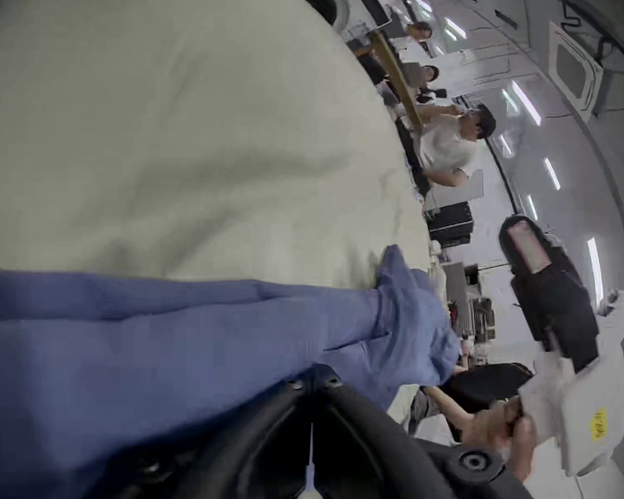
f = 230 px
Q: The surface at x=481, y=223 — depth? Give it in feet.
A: about 16.6 ft
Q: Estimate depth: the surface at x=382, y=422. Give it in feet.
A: about 0.2 ft
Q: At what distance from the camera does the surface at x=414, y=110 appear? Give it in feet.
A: about 4.6 ft
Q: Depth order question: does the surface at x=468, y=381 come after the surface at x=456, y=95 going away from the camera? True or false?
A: false
